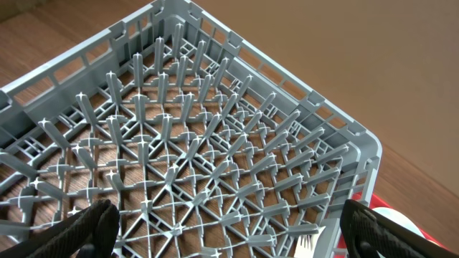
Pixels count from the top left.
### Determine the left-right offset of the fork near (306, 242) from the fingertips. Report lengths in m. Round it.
0.13 right

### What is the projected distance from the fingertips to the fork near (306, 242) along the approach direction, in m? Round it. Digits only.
0.19

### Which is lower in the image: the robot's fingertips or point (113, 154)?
the robot's fingertips

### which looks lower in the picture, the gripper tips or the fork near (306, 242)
the fork near (306, 242)

